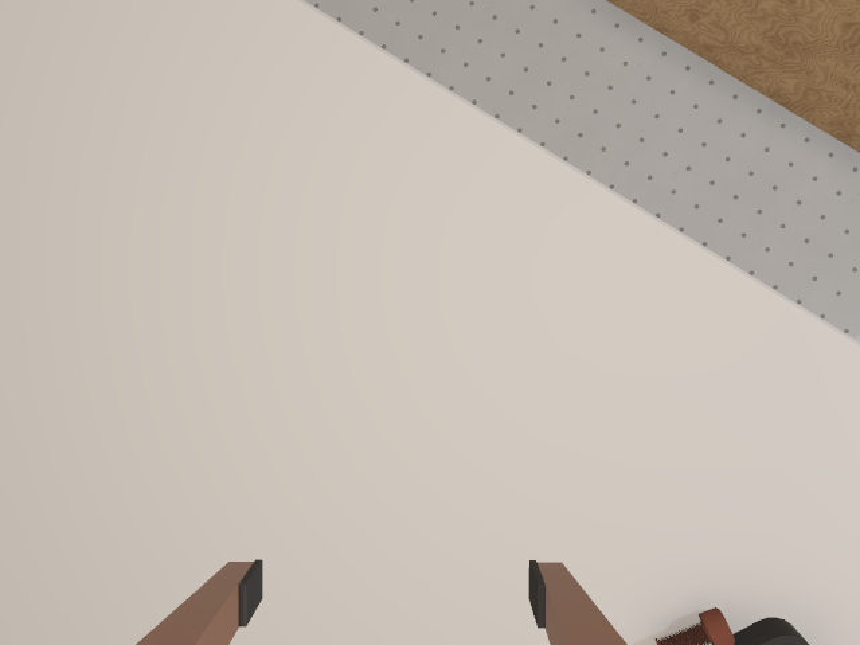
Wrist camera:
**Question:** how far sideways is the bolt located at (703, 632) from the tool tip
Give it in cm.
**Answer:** 14.5 right

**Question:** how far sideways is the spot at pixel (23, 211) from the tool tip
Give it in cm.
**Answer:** 21.9 left

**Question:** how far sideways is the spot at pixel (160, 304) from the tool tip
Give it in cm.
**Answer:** 14.2 left

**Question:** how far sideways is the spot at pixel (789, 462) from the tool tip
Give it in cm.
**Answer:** 19.1 right

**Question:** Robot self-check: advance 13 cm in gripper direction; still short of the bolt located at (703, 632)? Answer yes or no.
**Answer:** Yes.

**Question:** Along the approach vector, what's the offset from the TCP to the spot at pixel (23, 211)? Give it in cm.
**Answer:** 22.5

